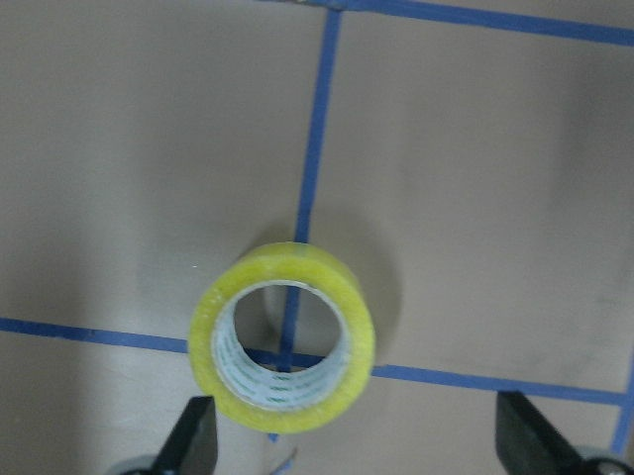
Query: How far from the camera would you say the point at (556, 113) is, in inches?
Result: 11.3 in
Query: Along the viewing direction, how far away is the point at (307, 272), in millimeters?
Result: 256 mm
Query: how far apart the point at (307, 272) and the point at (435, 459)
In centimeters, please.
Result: 17.8 cm
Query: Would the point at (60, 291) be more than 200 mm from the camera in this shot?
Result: yep
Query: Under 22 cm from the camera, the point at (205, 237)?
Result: nope
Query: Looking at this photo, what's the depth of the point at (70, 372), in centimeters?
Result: 32.7 cm
